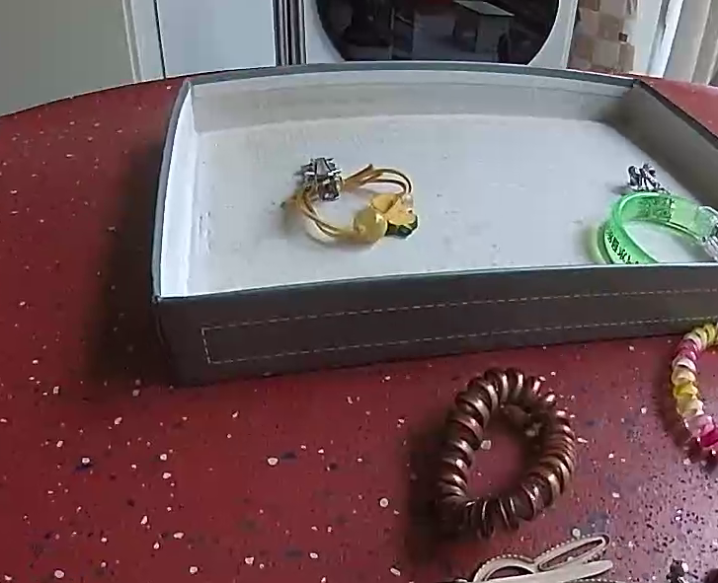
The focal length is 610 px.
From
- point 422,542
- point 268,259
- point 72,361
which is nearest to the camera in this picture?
point 422,542

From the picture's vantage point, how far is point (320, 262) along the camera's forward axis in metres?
0.239

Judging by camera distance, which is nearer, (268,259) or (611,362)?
(611,362)

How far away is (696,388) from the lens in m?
0.196

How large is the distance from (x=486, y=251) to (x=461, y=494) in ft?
0.401

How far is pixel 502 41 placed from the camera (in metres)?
1.211

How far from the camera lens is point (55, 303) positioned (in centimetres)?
22.9

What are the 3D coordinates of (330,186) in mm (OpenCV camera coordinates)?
(-12, -47, 270)

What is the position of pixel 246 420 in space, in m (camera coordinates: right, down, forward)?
(-0.034, 0.039, 0.181)

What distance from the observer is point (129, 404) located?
0.186 meters

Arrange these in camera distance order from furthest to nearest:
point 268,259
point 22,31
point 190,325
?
point 22,31 → point 268,259 → point 190,325

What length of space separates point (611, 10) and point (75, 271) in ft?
4.507

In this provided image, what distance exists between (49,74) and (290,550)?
3.096ft

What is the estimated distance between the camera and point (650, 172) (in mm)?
290

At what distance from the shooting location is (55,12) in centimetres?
78.2

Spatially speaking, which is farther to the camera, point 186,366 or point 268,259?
point 268,259

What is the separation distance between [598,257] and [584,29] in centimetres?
125.1

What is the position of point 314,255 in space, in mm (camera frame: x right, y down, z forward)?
(-17, -15, 243)

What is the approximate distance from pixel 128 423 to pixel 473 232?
158 millimetres

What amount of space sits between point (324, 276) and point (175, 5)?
110.1 centimetres

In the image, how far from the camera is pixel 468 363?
0.660 feet

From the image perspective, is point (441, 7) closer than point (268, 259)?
No

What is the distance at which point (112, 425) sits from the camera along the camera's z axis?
0.179 m
